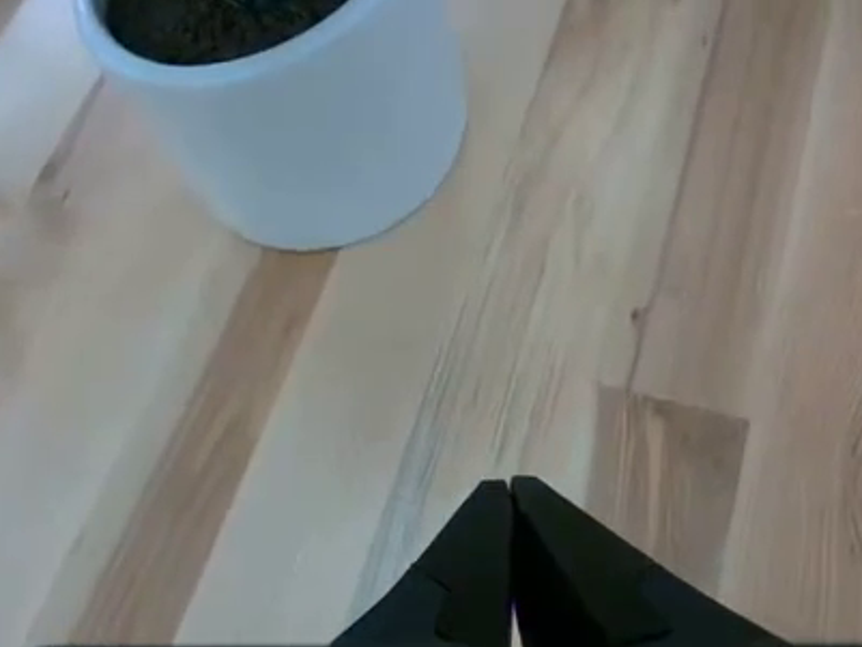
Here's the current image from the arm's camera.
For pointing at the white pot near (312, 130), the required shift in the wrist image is up.
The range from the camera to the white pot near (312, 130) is 7 inches.
